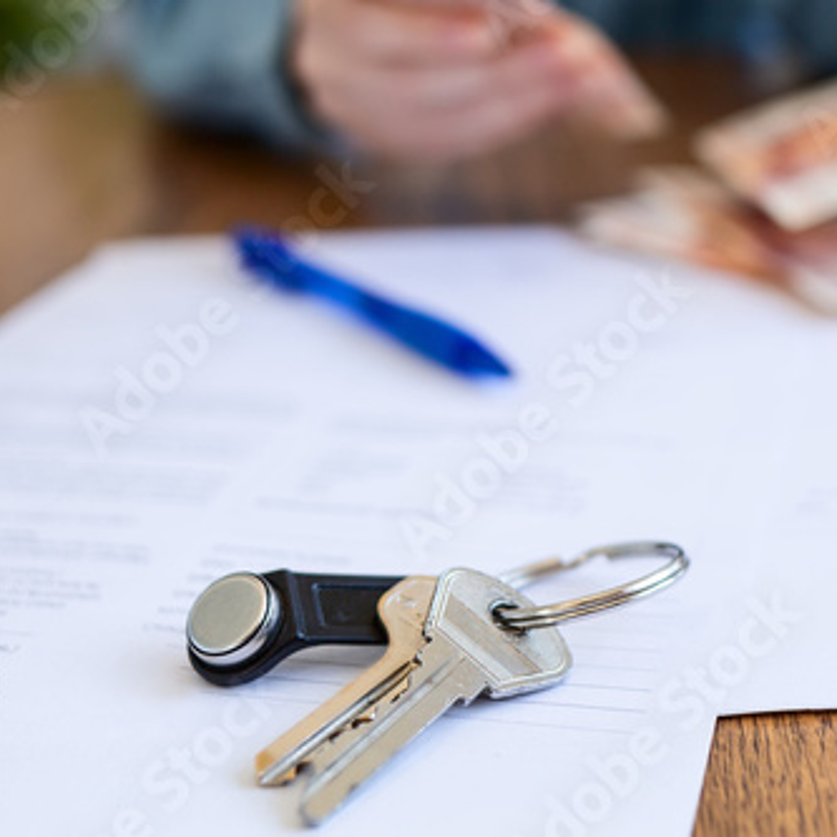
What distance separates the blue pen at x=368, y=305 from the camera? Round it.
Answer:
47 centimeters.
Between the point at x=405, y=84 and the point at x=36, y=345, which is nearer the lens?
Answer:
The point at x=36, y=345.
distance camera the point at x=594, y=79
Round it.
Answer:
54 centimeters.
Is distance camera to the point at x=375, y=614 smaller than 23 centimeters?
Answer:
No.
